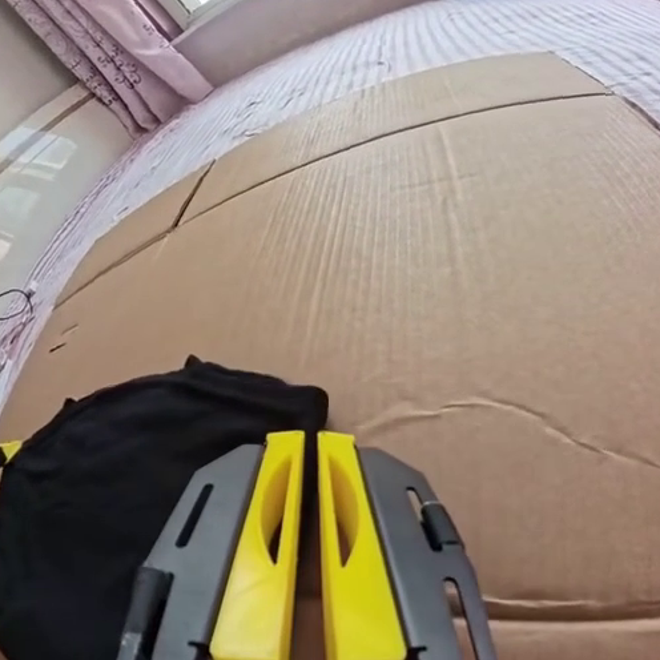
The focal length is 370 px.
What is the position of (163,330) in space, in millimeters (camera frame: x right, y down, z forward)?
(-260, -9, 561)

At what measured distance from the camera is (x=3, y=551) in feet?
1.29

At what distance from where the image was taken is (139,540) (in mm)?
296

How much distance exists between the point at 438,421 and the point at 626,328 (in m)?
0.17

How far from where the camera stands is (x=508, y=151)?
0.46 metres

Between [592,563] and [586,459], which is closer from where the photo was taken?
[592,563]

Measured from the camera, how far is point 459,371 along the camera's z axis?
284 mm

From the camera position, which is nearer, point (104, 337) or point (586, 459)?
point (586, 459)

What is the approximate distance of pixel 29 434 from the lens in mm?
650

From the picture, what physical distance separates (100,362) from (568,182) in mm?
771

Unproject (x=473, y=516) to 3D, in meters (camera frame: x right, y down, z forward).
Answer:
(0.094, 0.114, 0.209)

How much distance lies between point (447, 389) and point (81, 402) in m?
0.55

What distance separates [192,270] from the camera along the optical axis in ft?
2.11

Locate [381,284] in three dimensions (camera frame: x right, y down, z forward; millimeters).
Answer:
(52, -48, 390)

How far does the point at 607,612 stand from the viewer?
0.444ft

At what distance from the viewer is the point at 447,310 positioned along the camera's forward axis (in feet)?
1.08

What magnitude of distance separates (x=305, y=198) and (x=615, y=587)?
2.014ft

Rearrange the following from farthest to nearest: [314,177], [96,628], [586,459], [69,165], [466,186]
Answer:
[69,165], [314,177], [466,186], [96,628], [586,459]

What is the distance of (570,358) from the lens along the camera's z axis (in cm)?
24.9

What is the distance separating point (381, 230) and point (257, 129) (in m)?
1.03

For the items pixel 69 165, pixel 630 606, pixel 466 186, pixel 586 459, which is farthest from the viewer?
pixel 69 165

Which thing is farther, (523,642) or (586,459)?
(586,459)

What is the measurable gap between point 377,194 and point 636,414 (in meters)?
0.41
